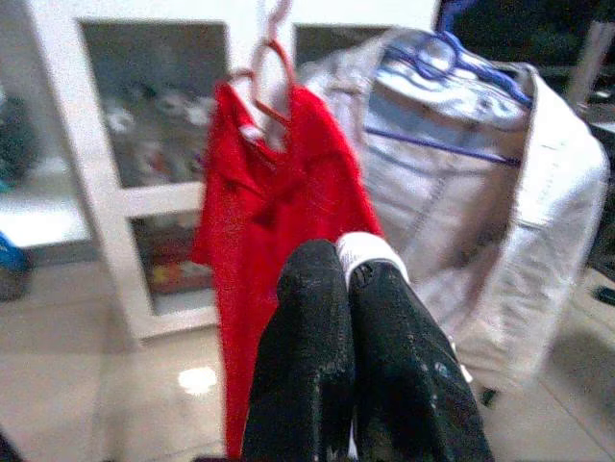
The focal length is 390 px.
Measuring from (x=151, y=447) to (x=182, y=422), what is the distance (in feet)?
0.25

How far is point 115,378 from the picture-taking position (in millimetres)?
977

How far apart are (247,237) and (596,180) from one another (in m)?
0.31

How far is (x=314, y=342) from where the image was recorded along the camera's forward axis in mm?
61

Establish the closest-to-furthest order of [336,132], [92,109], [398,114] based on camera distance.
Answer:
[336,132]
[398,114]
[92,109]

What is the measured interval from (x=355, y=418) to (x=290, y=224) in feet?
0.83

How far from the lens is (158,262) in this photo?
950 millimetres

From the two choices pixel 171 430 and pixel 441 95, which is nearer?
pixel 441 95

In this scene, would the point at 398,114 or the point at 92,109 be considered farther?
the point at 92,109

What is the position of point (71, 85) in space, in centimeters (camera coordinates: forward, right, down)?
(69.4, -42.7, -26.2)

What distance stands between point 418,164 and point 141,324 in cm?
86.2

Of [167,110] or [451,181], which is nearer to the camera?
[451,181]

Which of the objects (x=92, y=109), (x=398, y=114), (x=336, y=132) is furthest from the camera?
(x=92, y=109)

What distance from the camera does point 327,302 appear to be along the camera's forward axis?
0.223 ft

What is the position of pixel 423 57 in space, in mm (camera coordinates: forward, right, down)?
(372, 107, -166)

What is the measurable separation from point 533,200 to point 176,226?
2.509 ft

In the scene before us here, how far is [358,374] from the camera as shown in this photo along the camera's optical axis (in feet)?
0.21

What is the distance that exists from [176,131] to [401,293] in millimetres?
843

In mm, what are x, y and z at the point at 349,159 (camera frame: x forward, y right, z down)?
(267, 26, -49)

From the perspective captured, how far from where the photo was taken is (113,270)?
2.915 ft

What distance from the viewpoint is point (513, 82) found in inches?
14.19

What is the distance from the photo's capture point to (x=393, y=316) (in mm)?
66

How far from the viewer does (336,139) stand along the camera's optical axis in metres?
0.27
